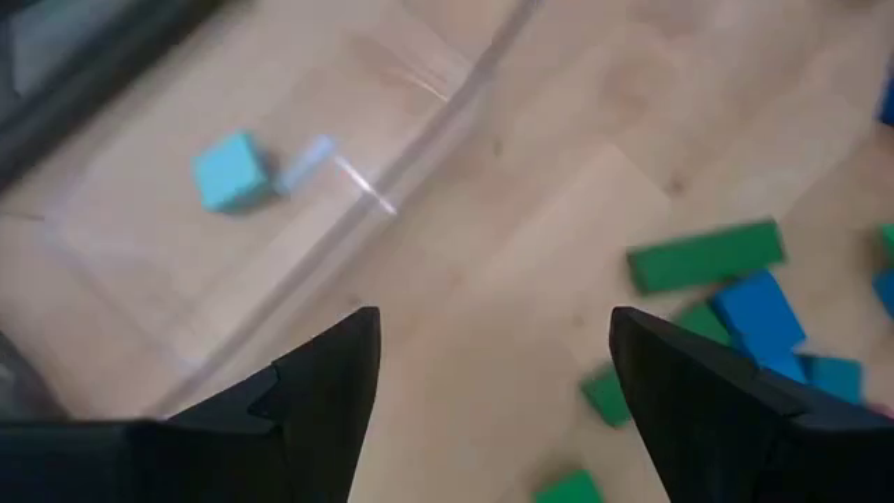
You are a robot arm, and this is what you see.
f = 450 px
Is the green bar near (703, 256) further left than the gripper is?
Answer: no
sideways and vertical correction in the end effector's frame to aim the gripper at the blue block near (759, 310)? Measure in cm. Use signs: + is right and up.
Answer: 14, -4
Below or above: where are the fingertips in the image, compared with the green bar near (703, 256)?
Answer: below
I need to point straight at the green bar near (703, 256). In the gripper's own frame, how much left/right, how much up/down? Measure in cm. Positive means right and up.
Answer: 12, -2
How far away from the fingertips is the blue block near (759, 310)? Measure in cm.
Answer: 18
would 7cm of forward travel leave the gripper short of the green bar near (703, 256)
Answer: yes
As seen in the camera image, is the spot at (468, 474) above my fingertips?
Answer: no
